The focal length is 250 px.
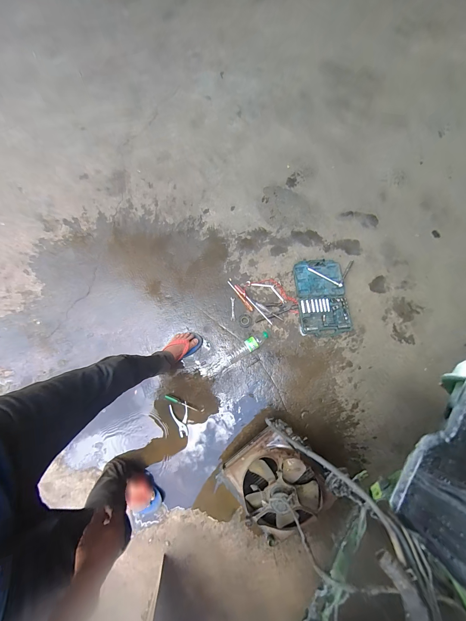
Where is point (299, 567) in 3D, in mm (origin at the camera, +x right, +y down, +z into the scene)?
(253, 985, 948)

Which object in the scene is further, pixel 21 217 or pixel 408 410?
pixel 21 217

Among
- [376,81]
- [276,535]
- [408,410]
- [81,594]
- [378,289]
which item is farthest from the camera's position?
[376,81]

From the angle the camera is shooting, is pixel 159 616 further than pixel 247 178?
No

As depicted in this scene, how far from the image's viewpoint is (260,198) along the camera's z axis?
1.350 metres

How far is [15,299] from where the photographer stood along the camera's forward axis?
1.210 m

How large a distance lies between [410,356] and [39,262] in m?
1.856

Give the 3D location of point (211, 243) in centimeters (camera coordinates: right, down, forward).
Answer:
(-11.0, -34.7, 127.5)

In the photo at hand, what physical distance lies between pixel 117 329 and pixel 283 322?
79.4cm

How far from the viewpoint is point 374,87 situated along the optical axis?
4.415ft

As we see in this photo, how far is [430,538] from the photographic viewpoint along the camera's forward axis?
1.257ft

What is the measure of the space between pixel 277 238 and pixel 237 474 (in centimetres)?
106.6

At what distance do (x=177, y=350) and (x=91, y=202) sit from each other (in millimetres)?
888

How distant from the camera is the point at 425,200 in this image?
52.27 inches

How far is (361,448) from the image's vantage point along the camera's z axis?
1.057 meters

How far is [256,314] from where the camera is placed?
46.92 inches

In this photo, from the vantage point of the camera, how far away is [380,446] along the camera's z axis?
41.51 inches

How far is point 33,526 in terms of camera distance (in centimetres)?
40.2

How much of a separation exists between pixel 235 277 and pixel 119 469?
948mm

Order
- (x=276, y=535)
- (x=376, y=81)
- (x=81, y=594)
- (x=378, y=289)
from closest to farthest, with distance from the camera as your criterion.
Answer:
(x=81, y=594)
(x=276, y=535)
(x=378, y=289)
(x=376, y=81)

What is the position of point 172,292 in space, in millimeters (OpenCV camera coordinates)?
(-299, -91, 1225)

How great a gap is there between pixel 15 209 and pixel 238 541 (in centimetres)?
186.6

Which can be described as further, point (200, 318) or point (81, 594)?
point (200, 318)
